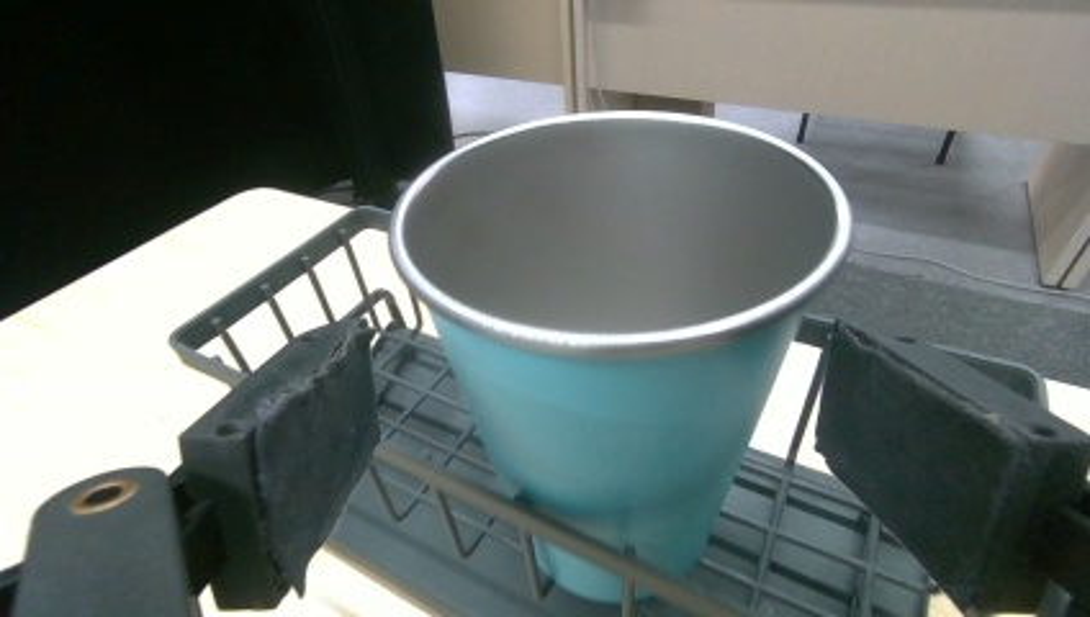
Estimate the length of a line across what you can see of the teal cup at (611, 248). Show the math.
Actual span ≈ 9.5 cm
Edges: (501, 479), (674, 117)
Span in the image = √((674 - 501)² + (479 - 117)²) = 401 px
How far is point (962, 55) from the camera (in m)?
1.080
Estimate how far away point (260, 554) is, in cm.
6.7
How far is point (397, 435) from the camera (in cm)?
23.6
